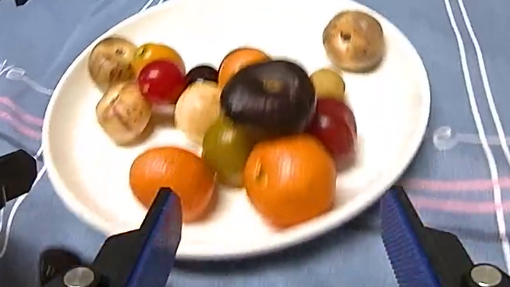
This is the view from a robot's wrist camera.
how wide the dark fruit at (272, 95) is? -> roughly 1.7in
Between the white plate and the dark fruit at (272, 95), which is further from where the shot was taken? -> the white plate
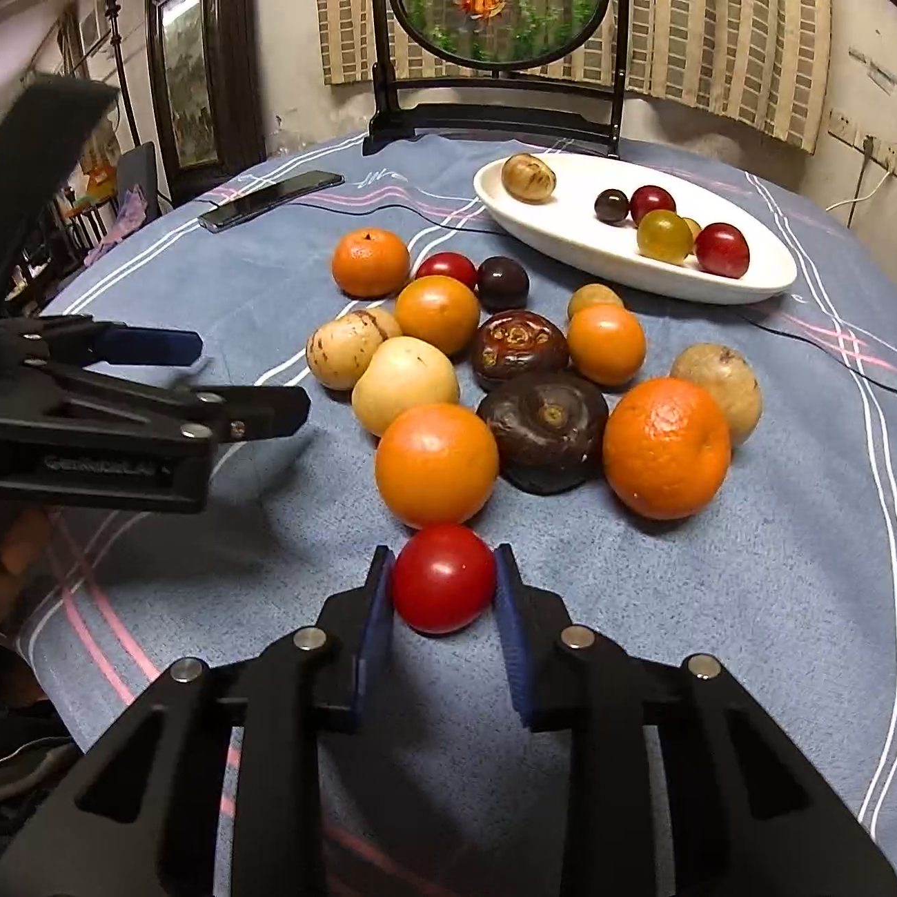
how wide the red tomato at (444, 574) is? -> roughly 1.2in
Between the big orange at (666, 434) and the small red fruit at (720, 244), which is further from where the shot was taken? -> the small red fruit
